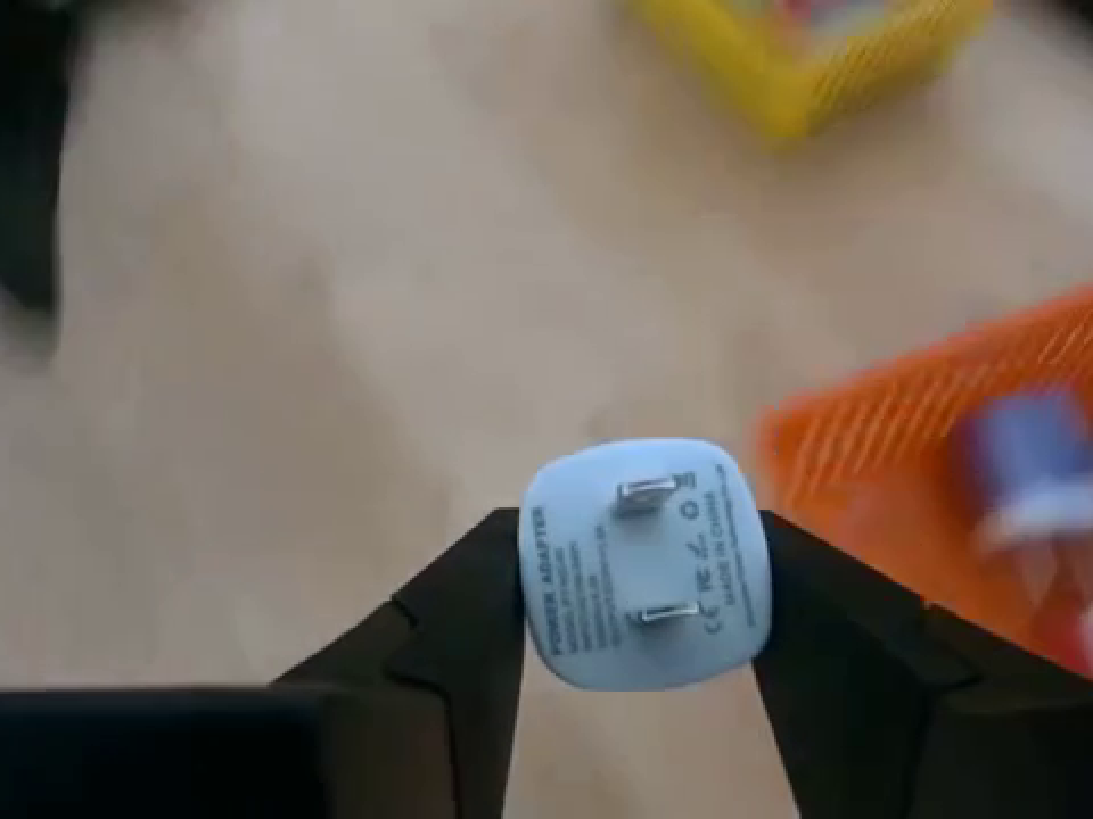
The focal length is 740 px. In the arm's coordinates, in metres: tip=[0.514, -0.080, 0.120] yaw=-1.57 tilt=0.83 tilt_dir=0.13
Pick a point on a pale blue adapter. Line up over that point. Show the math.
Pale blue adapter: at (640, 565)
Going straight down, the gripper lands at: (627, 538)
Offset right in the image: about 0.002 m
Offset up in the image: about -0.009 m
Image right, in the arm's axes = (cos(yaw), sin(yaw)) = (cos(-1.57), sin(-1.57)) = (0.001, -1.000)
Image up, in the arm's axes = (-sin(yaw), cos(yaw)) = (1.000, 0.001)
Move = offset right * image right + offset up * image up = 0.002 * (0.001, -1.000) + (-0.009) * (1.000, 0.001) = (-0.009, -0.002) m
Goal = tip + move = (0.514, -0.080) + (-0.009, -0.002) = (0.505, -0.082) m
Length of the move = sqrt((-0.009)^2 + (-0.002)^2) = 0.009 m
Lined up before the move (within 0.02 m)? 0.009 < 0.02, so yes
